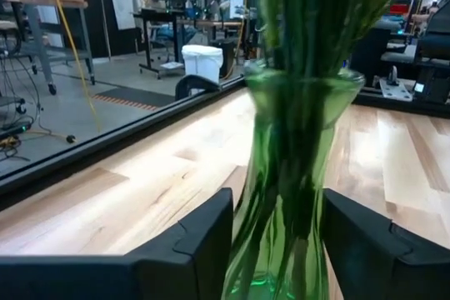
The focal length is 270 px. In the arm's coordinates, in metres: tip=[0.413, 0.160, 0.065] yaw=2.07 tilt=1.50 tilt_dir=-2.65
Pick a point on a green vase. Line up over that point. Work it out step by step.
Green vase: at (296, 176)
Where the gripper would land: below the picture
Gap right in the picture ~ 0.003 m
Gap up in the picture ~ -0.014 m, after correcting for the viewing angle (in raw pixels, the point is above the landing spot)
Picture right, in the arm's axes = (cos(yaw), sin(yaw)) = (cos(2.07), sin(2.07)) = (-0.479, 0.878)
Picture up, in the arm's axes = (-sin(yaw), cos(yaw)) = (-0.878, -0.479)
Move = gap right * picture right + gap up * picture up = 0.003 * (-0.479, 0.878) + (-0.014) * (-0.878, -0.479) = (0.011, 0.009) m
Goal = tip + move = (0.413, 0.160) + (0.011, 0.009) = (0.424, 0.169) m
Length of the move = sqrt(0.011**2 + 0.009**2) = 0.014 m
Lined up already (within 0.02 m)? 0.014 < 0.02, so yes
